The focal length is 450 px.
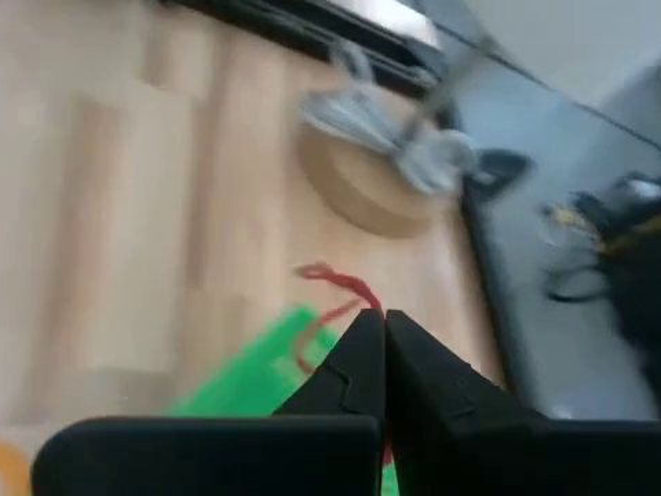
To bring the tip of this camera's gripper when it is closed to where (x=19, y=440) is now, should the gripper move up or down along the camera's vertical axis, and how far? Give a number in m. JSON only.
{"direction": "down", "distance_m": 0.065}

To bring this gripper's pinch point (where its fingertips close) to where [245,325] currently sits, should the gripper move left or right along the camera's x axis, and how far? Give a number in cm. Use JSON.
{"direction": "left", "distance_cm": 6.5}

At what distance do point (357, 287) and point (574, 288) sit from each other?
193.0cm

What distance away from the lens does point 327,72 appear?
1.415 ft

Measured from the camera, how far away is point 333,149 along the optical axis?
0.33m

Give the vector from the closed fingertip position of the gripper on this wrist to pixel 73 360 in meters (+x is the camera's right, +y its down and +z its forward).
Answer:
(-0.140, 0.036, 0.113)

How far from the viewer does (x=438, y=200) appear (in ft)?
1.17

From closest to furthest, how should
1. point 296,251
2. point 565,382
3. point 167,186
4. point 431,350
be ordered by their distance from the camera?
point 431,350 < point 167,186 < point 296,251 < point 565,382

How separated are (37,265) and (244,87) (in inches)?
8.23

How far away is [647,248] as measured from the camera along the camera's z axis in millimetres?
1862

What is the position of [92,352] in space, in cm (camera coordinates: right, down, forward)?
(-11.9, 5.2, 22.8)

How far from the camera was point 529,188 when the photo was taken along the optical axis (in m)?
2.23

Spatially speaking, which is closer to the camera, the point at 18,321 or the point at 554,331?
the point at 18,321

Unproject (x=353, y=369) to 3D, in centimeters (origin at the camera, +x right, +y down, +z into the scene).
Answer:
(0.4, 2.0, 7.3)

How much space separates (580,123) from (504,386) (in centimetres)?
321.2

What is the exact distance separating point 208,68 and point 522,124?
255.3 centimetres

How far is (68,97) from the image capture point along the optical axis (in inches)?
11.31

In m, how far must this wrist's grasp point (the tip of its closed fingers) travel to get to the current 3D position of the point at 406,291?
0.24

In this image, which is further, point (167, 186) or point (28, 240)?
point (167, 186)

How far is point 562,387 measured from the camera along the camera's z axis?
1646mm

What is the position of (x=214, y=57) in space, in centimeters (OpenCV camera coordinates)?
(-9.5, -15.5, 36.8)

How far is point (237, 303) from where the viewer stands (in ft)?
0.91

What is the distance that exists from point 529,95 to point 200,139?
292.6 centimetres

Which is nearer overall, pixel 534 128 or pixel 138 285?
pixel 138 285

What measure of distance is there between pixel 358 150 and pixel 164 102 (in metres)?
0.14

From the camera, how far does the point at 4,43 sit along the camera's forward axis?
0.28 meters

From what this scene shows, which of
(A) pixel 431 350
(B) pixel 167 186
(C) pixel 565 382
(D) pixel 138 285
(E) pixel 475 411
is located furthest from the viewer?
(C) pixel 565 382
